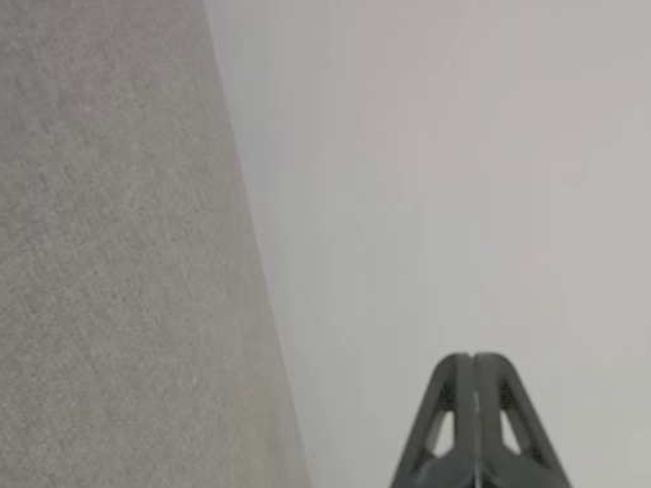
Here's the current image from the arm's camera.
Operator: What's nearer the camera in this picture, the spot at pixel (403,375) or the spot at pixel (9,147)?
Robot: spot at pixel (9,147)
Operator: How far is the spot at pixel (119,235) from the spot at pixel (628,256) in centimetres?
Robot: 45.8
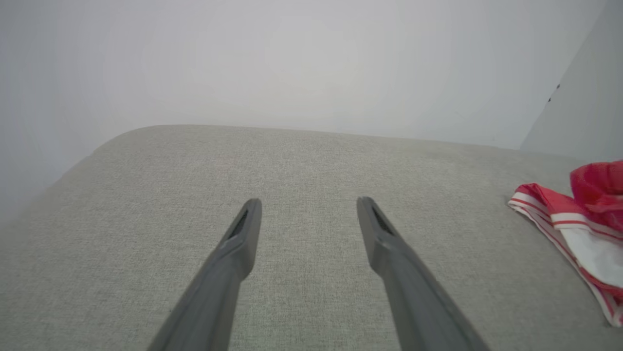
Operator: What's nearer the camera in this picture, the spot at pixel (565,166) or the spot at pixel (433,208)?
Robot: spot at pixel (433,208)
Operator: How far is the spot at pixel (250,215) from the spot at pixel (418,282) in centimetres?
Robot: 6.0
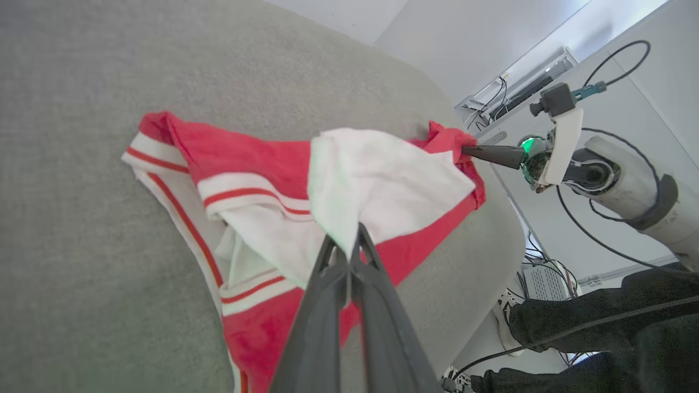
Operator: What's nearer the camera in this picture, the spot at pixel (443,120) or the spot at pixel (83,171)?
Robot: spot at pixel (83,171)
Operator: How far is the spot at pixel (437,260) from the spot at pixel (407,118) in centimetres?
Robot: 19.6
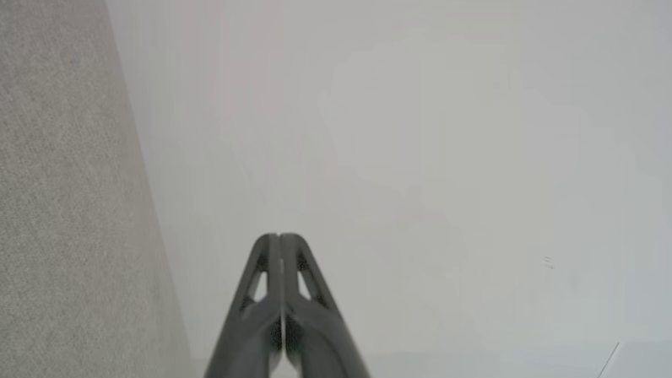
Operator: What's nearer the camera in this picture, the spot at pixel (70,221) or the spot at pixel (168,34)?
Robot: spot at pixel (70,221)
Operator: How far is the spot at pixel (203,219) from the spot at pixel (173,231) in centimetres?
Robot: 5.6
